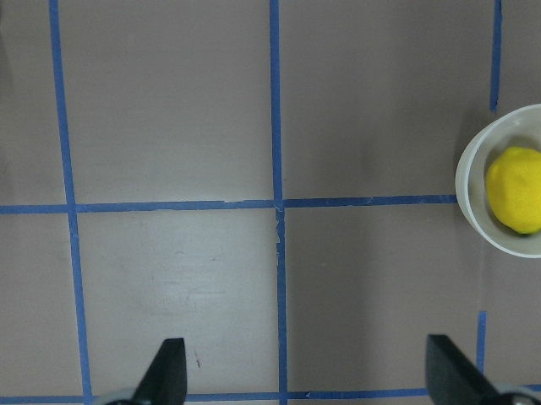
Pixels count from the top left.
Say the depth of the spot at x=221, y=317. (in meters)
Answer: around 0.469 m
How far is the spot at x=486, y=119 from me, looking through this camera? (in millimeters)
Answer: around 439 mm
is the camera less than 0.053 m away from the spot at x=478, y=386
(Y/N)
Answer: N
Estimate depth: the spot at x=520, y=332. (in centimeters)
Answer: around 47.1 cm
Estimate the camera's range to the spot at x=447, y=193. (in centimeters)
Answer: around 45.0 cm
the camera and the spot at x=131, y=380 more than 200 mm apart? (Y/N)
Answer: Y
